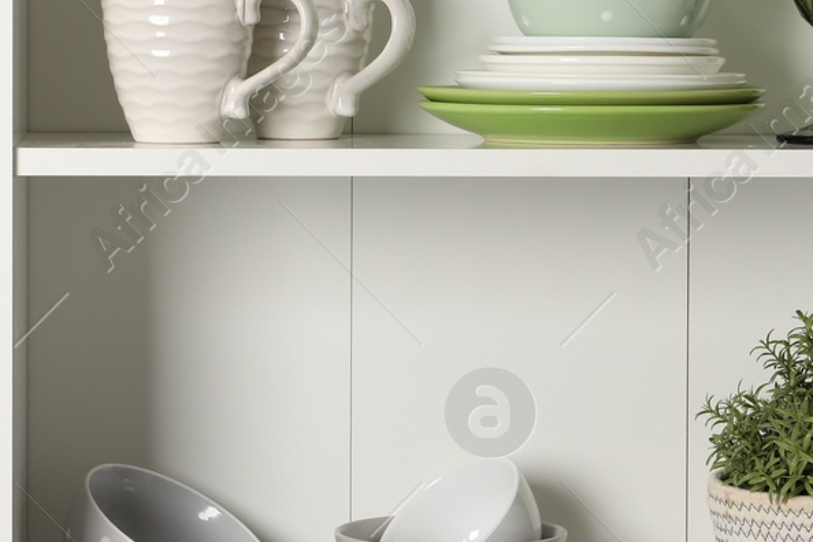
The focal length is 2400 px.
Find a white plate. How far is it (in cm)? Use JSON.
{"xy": [600, 82], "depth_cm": 141.6}
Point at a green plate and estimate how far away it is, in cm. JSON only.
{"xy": [590, 122], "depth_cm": 140.7}
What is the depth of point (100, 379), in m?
1.576
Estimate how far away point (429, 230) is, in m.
1.577
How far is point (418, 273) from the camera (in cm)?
157.6
